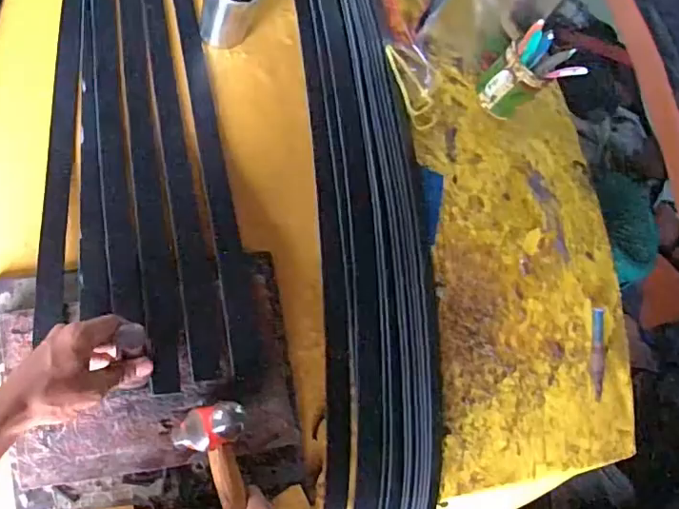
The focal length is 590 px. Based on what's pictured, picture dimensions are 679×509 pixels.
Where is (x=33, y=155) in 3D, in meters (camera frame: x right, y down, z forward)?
(-0.330, -0.122, 0.588)

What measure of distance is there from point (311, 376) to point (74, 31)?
1.699 ft

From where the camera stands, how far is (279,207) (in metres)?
0.677

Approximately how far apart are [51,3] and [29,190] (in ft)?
0.947

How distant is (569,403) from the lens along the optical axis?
76.8cm

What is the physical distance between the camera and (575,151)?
93.4cm

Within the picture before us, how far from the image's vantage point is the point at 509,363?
29.07 inches

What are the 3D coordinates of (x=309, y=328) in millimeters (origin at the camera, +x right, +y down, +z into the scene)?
(-33, 82, 651)

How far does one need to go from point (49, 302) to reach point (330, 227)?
0.337m

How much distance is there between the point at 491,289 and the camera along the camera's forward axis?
76.7cm

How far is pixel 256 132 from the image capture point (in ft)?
2.305

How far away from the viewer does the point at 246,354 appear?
58.5 cm

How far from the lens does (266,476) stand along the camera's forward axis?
1.844 ft

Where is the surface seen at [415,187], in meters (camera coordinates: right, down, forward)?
(0.102, -0.087, 0.759)

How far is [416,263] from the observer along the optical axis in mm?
709
